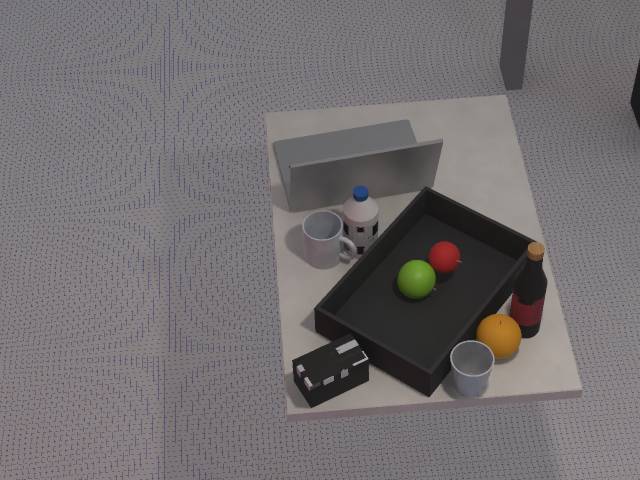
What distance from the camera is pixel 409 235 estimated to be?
8.344 feet

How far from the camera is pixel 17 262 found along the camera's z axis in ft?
11.57

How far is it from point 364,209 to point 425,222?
0.649 feet

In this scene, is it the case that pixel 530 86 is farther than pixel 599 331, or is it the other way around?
pixel 530 86

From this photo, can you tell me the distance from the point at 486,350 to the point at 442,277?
0.825ft

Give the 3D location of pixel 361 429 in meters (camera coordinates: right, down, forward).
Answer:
(0.104, 0.476, 3.137)

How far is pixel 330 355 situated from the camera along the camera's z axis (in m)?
2.27

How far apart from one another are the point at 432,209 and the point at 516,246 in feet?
0.65

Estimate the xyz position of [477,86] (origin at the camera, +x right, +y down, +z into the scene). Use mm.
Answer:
(497, -485, 3943)

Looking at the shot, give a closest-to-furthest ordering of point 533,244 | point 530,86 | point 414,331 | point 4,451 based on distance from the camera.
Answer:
point 533,244 → point 414,331 → point 4,451 → point 530,86

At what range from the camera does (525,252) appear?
2412 millimetres

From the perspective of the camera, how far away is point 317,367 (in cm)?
225.7

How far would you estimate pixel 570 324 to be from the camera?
3329 mm

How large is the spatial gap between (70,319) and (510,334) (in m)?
1.50

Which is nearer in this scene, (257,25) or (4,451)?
(4,451)

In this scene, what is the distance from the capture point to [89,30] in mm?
4175

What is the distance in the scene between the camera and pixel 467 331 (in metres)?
2.31

